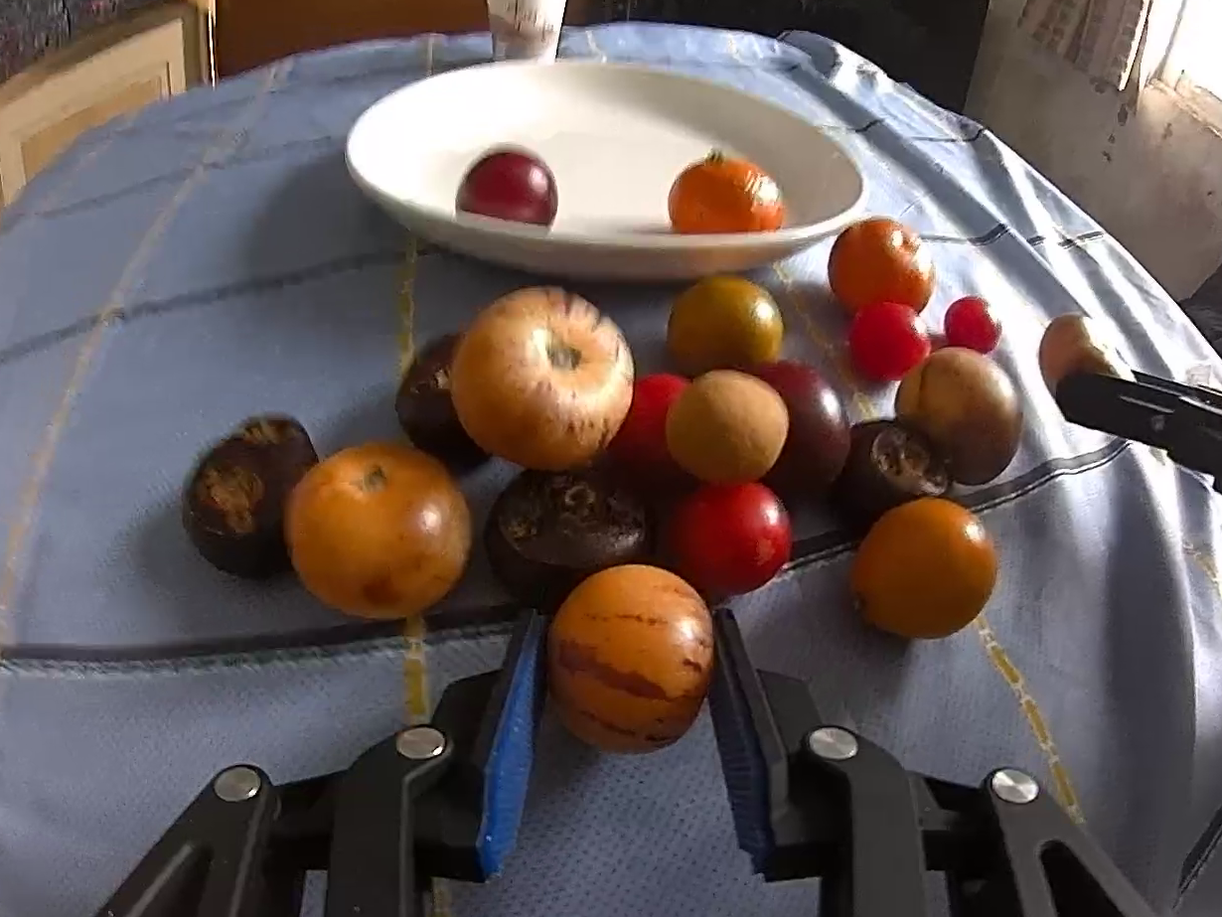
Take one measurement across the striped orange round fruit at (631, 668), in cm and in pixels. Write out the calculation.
Real size ~ 3.5 cm
Edge pixels: (631, 564), (631, 751)
Size in pixels = 751 - 564 = 187 px
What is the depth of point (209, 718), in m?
0.119
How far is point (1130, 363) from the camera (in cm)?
26.5
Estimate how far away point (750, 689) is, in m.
0.088
